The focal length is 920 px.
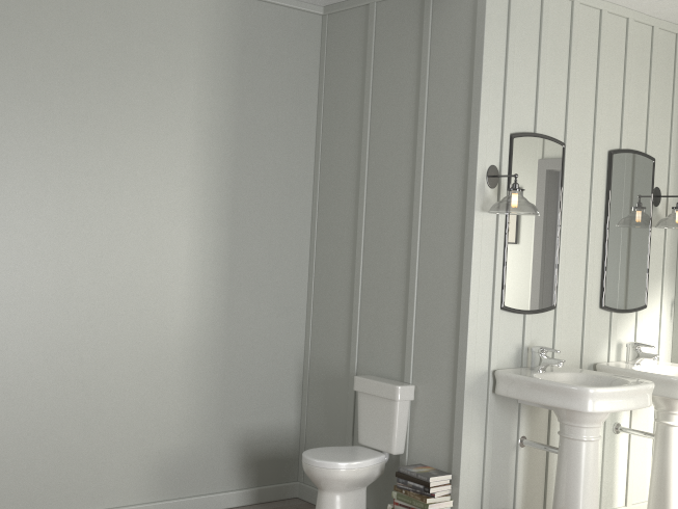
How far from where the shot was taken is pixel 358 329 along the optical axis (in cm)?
489

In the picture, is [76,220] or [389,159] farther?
[389,159]

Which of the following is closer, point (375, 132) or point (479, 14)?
point (479, 14)

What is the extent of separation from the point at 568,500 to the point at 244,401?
1706mm

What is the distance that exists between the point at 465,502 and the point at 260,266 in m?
1.61

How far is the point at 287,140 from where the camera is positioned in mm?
5066

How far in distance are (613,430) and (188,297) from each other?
2.41m

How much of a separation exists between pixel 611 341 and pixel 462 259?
120 centimetres

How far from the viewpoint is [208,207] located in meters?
4.74

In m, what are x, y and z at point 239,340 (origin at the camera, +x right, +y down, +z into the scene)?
(-0.54, 0.46, 4.91)

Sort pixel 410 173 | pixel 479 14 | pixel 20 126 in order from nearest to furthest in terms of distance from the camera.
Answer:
pixel 20 126 < pixel 479 14 < pixel 410 173

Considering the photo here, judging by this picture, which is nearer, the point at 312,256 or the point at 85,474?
the point at 85,474

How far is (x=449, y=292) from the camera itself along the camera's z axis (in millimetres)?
4435

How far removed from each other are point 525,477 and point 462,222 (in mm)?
1328

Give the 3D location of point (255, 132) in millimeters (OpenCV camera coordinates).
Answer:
(-447, -658, 4920)

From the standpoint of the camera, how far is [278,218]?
5.05 meters

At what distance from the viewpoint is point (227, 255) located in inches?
191

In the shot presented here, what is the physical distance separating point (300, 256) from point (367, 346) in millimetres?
675

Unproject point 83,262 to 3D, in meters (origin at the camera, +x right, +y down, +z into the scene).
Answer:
(-1.22, 0.04, 4.29)

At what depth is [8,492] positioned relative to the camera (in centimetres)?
410

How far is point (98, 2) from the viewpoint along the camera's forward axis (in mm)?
4275

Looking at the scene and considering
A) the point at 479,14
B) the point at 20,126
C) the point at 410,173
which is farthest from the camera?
the point at 410,173

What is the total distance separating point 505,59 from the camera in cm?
442
